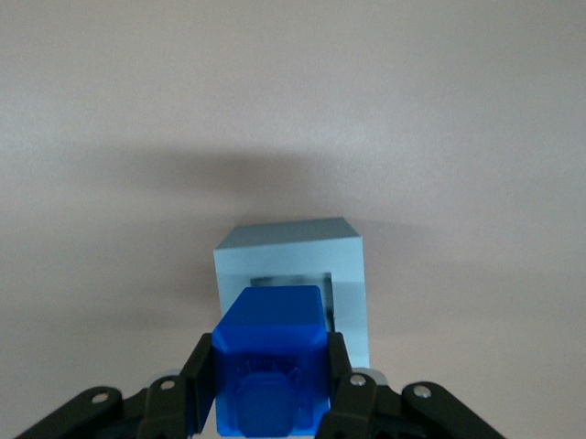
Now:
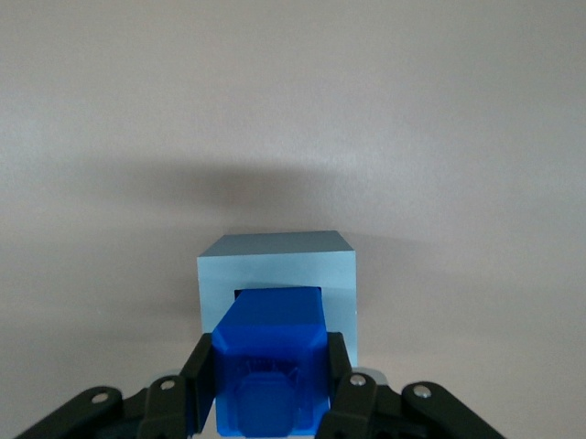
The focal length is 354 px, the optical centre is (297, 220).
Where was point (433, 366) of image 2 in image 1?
[439, 348]
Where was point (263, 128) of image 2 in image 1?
[269, 115]
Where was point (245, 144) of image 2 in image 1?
[252, 131]
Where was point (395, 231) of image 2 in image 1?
[401, 216]
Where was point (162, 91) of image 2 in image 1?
[169, 78]
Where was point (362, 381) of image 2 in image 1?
on the gripper
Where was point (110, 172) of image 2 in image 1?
[118, 160]
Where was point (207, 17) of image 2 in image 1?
[212, 4]
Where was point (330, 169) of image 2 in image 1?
[336, 155]
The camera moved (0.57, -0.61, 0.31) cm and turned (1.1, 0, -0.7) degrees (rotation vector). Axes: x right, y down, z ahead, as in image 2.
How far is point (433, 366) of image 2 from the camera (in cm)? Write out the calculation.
Match in image 1: (439, 348)
Lens distortion: small
Without the rotation = (439, 348) rotated by (-1.1, 0, 0.7) degrees = (438, 357)
Parallax in y = 357 − 366 = -9 px, too small to triangulate
Depth ≈ 29.0 cm
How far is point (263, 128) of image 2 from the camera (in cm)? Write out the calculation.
Match in image 1: (269, 115)
Lens distortion: small
Without the rotation = (269, 115) rotated by (-1.1, 0, 0.7) degrees = (270, 122)
Parallax in x = 270 − 263 = 7 px, too small to triangulate
Depth ≈ 27.0 cm
